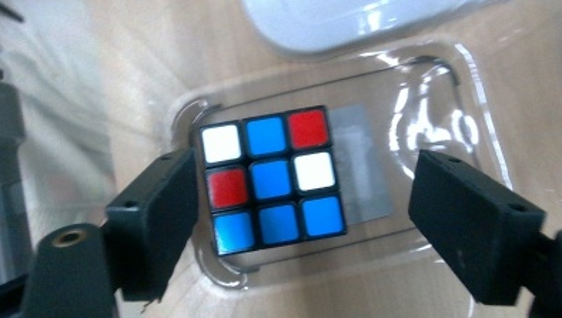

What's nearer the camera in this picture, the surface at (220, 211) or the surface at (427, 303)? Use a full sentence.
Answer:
Looking at the surface at (220, 211) and the surface at (427, 303), what sits nearer the lens is the surface at (220, 211).
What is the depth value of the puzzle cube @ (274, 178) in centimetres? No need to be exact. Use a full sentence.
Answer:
The depth of the puzzle cube @ (274, 178) is 13 centimetres.
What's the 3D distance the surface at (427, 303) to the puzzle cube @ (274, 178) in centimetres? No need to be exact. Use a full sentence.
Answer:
The Euclidean distance from the surface at (427, 303) to the puzzle cube @ (274, 178) measures 13 centimetres.
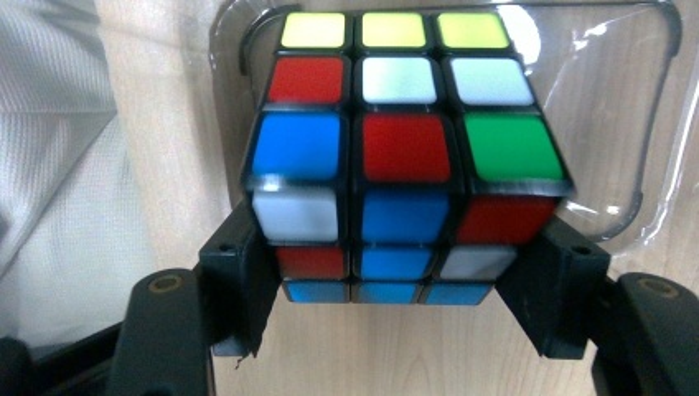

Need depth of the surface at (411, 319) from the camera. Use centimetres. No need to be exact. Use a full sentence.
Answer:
The distance between the camera and the surface at (411, 319) comes out to 18 centimetres.
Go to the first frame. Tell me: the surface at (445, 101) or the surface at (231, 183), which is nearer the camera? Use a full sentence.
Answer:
Of the surface at (445, 101) and the surface at (231, 183), nearest the camera position is the surface at (231, 183).
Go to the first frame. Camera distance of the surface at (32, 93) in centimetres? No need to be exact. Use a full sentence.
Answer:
The surface at (32, 93) is at a depth of 20 centimetres.
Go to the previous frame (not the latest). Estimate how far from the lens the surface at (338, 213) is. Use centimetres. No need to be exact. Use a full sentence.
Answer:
Seen from the camera, the surface at (338, 213) lies at a depth of 13 centimetres.
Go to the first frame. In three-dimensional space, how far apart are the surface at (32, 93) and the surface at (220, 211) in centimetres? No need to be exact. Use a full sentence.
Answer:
The direct distance between the surface at (32, 93) and the surface at (220, 211) works out to 17 centimetres.
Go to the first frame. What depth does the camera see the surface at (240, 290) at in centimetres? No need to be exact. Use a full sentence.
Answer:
The camera is separated from the surface at (240, 290) by 19 centimetres.
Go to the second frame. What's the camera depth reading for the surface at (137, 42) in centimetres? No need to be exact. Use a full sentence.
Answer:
Measured from the camera, the surface at (137, 42) is 14 centimetres away.
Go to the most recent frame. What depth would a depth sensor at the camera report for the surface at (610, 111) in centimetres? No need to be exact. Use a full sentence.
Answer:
Relative to the camera, the surface at (610, 111) sits at a depth of 15 centimetres.
